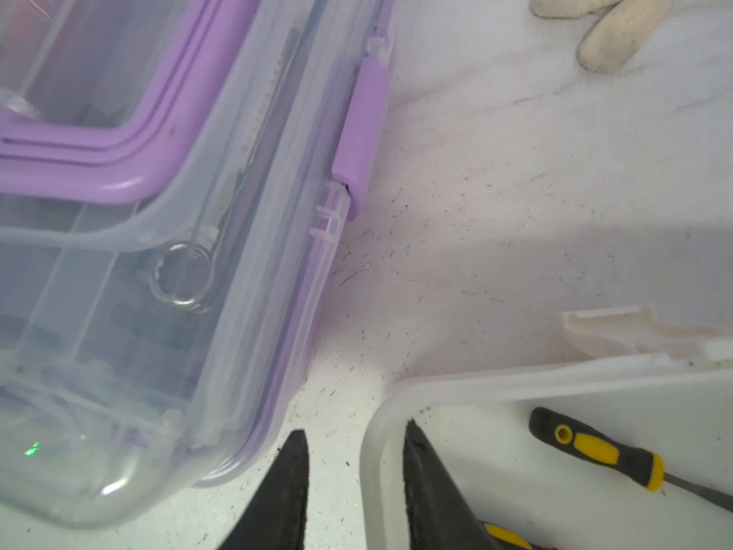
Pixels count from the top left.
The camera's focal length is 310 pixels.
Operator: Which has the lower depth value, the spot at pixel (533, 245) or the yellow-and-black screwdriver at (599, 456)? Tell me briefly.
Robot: The nearer one is the yellow-and-black screwdriver at (599, 456).
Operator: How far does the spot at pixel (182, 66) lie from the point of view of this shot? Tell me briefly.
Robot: Maybe 7.7 cm.
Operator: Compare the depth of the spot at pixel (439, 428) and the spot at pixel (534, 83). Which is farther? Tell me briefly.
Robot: My answer is the spot at pixel (534, 83).
